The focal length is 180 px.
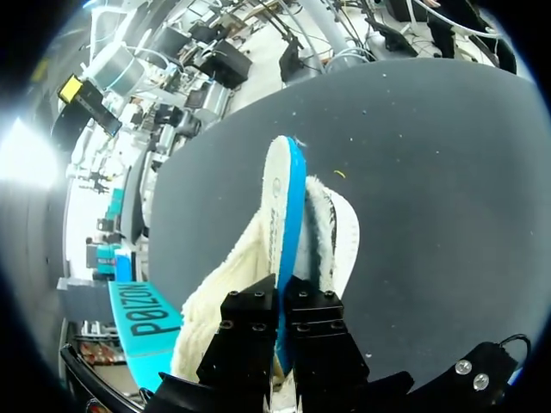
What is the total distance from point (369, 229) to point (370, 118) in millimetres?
109

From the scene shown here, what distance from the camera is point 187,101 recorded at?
141.6 centimetres

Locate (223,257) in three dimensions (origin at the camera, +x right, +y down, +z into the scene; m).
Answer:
(-0.079, 0.063, 0.238)

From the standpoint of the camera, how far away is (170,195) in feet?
1.337

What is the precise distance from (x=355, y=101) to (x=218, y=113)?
6.096ft

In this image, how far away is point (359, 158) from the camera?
15.2 centimetres

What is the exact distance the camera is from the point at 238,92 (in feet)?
5.527

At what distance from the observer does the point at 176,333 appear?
0.739 ft

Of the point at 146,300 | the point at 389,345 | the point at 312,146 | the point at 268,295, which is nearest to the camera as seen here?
the point at 268,295

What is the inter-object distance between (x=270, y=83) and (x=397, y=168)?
5.653ft

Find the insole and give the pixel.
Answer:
(280, 216)

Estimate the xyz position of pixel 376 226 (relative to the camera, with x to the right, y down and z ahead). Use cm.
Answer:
(7.9, 1.2, 13.6)

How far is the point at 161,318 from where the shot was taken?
25.8 centimetres

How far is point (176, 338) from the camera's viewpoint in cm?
20.9

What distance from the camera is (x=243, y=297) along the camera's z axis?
78 millimetres

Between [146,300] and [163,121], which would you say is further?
[163,121]

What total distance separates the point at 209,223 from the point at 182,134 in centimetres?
224.6

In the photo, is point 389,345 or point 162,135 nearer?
point 389,345
